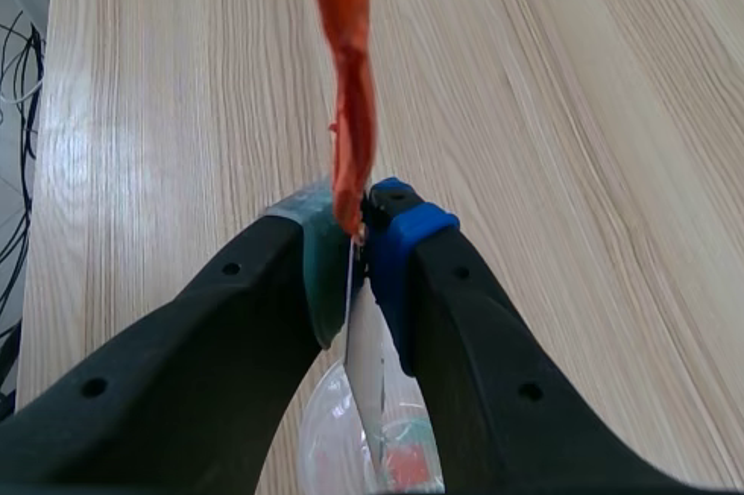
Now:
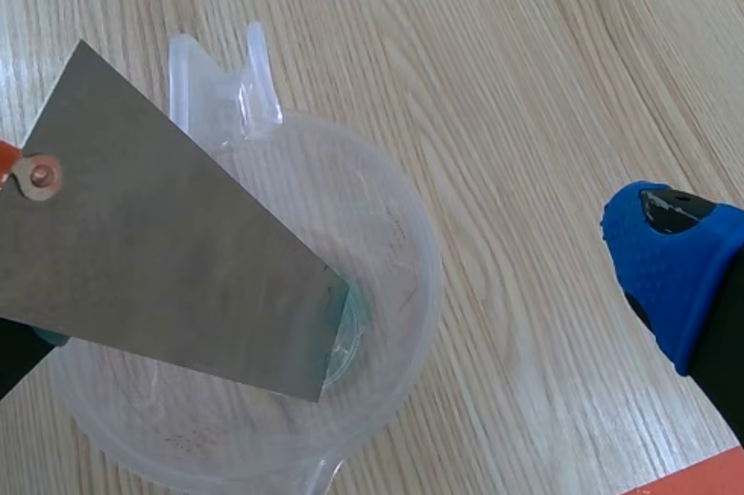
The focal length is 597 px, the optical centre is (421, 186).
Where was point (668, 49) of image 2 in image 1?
[680, 274]
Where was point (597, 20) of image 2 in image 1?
[628, 248]
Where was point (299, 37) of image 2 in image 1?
hidden
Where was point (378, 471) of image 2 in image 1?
out of view
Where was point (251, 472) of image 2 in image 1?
out of view
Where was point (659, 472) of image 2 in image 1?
out of view
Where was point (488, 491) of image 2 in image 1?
out of view
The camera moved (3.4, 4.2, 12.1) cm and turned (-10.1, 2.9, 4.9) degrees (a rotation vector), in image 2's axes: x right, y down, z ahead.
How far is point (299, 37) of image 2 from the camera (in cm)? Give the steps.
Match in image 1: hidden, so can't triangulate
Depth: about 28.3 cm
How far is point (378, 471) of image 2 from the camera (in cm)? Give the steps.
Match in image 1: out of view, so can't triangulate
Depth: about 22.0 cm
